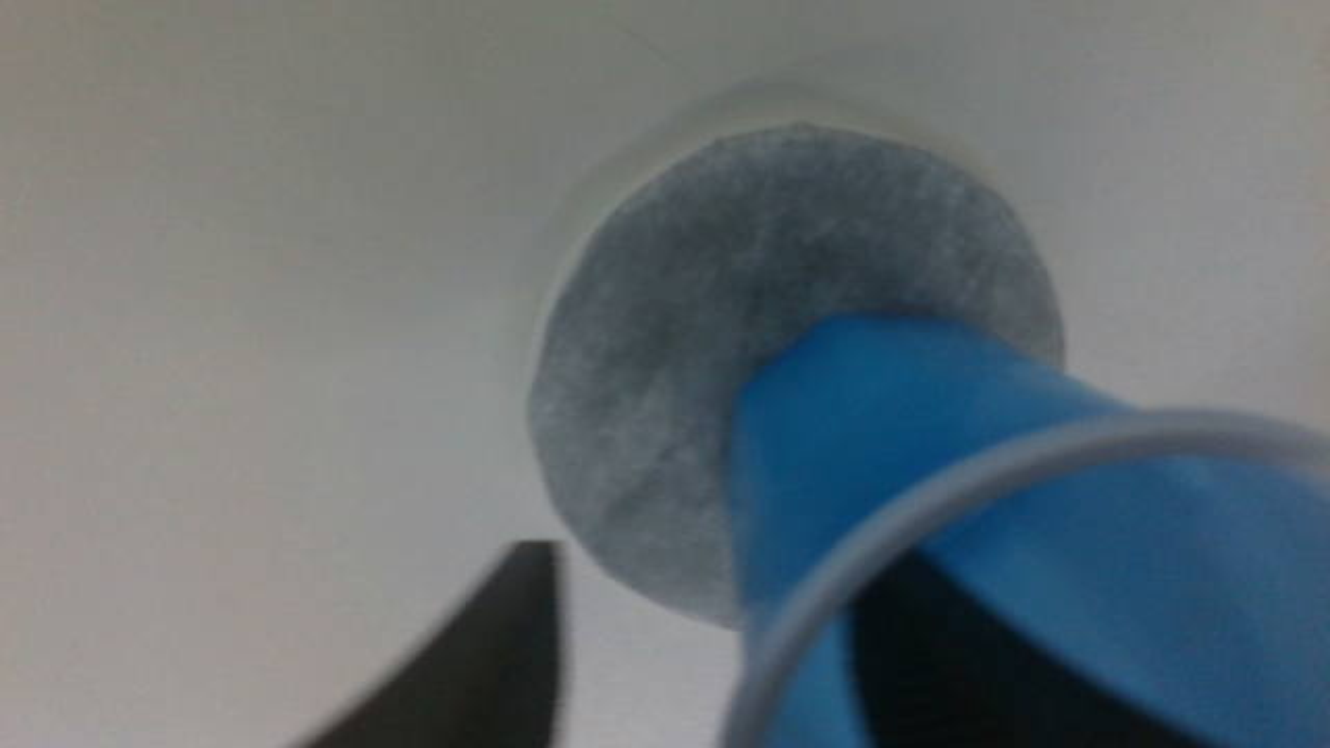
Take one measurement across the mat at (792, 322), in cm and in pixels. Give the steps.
Real size ≈ 8.4 cm
Edges: (558, 511), (972, 177)
Size in the image = √((972 − 558)² + (511 − 177)²) = 532 px
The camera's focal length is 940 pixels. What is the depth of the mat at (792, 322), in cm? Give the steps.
Distance from the camera = focal length × real size / size in the image = 940 × 8.4 / 532 = 14.8 cm
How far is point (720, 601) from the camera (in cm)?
16.4
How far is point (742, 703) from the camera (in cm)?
17.2
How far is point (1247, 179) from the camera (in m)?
0.14
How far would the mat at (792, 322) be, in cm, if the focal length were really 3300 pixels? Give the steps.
Distance from the camera = focal length × real size / size in the image = 3300 × 8.4 / 532 = 52.1 cm
